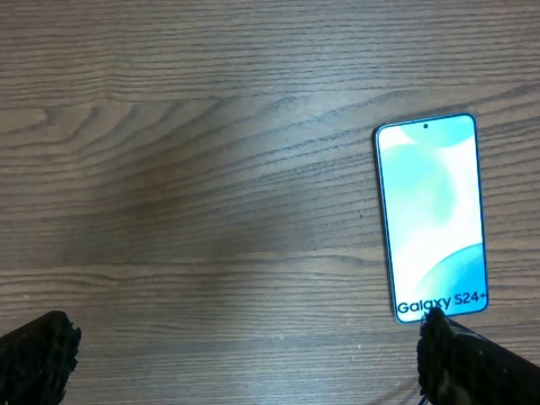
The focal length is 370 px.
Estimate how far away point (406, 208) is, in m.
0.279
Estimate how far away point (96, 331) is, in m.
0.297
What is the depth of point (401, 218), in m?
0.280
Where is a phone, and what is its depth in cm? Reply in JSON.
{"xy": [426, 147], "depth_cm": 27.2}
